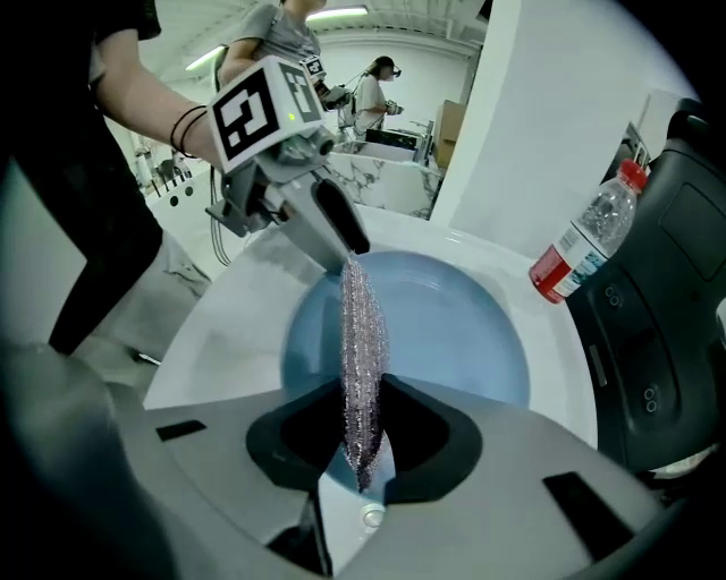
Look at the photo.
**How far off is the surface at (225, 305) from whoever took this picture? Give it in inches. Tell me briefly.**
6.1 inches from the camera.

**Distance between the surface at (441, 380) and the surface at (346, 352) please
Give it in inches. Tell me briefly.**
Close to 4.7 inches.

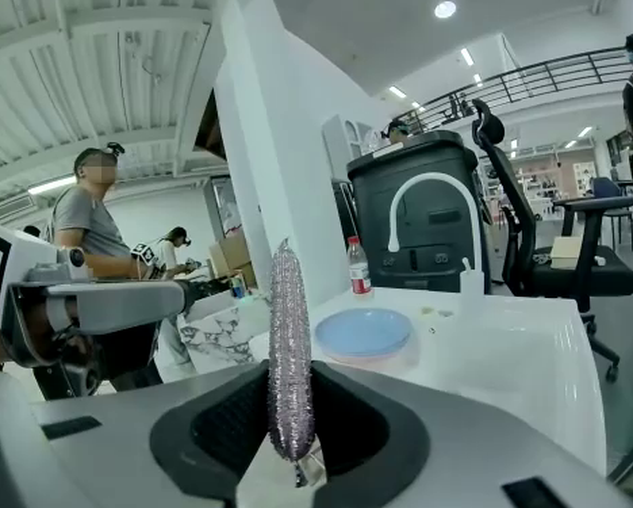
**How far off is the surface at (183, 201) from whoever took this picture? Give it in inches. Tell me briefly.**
137.4 inches from the camera.

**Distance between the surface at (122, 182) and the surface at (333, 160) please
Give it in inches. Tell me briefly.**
Close to 148.5 inches.

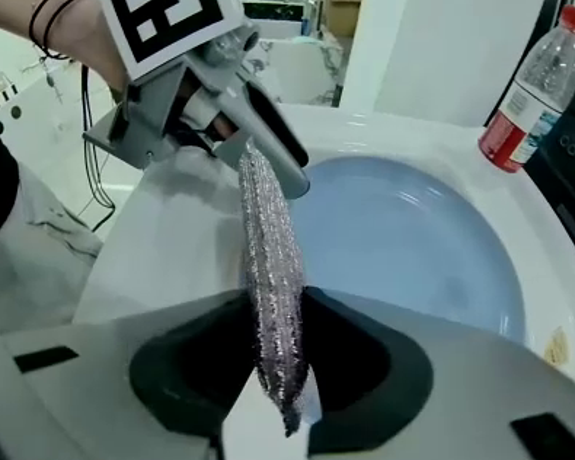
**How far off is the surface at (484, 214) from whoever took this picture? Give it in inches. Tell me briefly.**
8.2 inches from the camera.

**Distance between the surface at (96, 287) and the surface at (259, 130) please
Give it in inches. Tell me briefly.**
Close to 6.5 inches.

